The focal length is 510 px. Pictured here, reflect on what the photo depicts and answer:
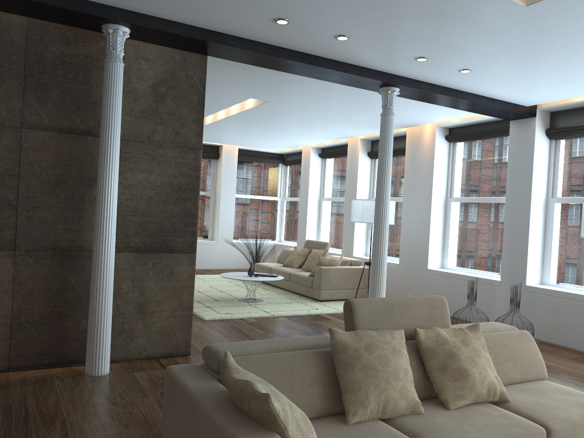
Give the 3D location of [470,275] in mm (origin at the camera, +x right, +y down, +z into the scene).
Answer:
(2660, 838, 7548)

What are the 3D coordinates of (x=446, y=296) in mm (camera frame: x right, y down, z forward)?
(2401, 1207, 7841)

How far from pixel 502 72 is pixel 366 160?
16.4 ft

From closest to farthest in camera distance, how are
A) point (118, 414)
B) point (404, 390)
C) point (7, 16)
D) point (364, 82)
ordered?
point (404, 390), point (118, 414), point (7, 16), point (364, 82)

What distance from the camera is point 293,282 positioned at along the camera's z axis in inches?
358

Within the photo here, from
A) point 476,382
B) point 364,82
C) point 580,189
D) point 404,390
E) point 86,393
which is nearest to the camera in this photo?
point 404,390

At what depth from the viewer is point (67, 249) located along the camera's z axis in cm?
432

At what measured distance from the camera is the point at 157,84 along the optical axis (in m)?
4.65

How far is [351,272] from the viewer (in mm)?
8588

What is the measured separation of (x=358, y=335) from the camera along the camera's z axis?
278 cm

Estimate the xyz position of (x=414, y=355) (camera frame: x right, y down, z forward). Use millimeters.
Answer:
(734, 816, 3020)

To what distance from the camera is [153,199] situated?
467cm

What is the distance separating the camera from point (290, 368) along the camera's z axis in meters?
2.61

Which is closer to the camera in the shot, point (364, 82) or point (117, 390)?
point (117, 390)

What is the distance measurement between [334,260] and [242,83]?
356 cm

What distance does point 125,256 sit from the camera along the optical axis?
4.56 m

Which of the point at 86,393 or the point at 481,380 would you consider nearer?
the point at 481,380

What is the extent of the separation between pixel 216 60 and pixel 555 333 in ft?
17.0

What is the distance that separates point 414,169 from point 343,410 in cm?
648

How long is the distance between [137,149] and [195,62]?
1.01 metres

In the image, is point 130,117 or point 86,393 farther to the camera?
point 130,117

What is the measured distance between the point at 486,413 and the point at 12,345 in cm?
363

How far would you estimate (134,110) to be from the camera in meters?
4.56
